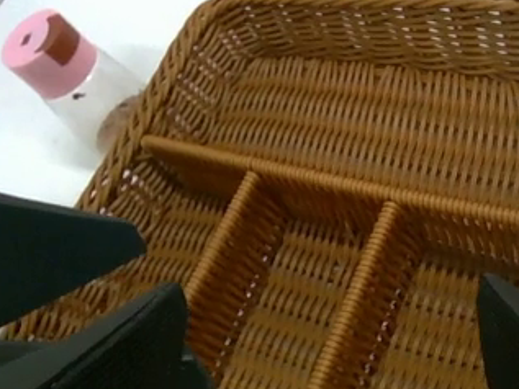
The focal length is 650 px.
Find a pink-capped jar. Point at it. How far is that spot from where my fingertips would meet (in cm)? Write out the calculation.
Where the fingertips would meet: at (329, 293), depth ≈ 14.9 cm
Pink-capped jar: at (81, 82), depth ≈ 40.7 cm
Ahead = object depth - fingertip depth = 40.7 - 14.9 = 25.8 cm
Right of the fingertips ≈ -16.7 cm
Down from the fingertips ≈ -10.0 cm
Total distance = √(ahead² + right² + down²) = √(25.8² + (-16.7)² + (-10.0)²) = 32.3 cm
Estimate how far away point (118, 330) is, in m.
0.11
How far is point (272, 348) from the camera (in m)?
0.34
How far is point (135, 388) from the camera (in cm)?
11.8
